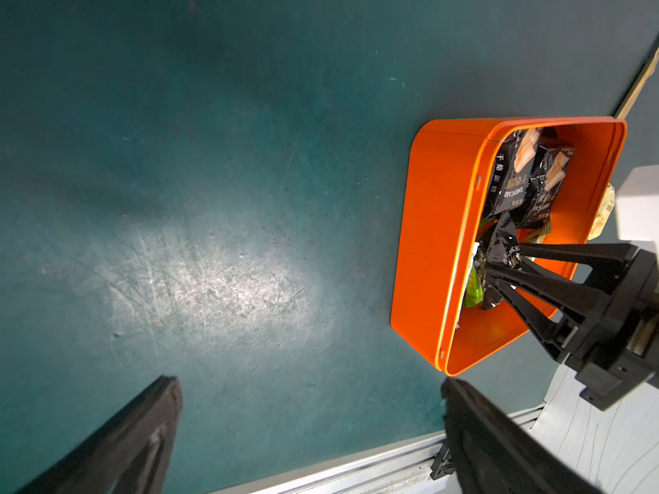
(1) depth from camera for the spot at <519, 225>
I need it in centimetres.
Solution: 27.1 centimetres
(2) Checking: how far is the spot at <583, 452> from the spot at <341, 379>? I need it in centimetres.
Solution: 68.4 centimetres
(3) The spot at <345, 127> nearer to the lens than the spot at <341, 379>? Answer yes or no.
Solution: yes
(4) Is the spot at <509, 318> out past 10 centimetres from the camera? Answer yes or no.
Solution: yes
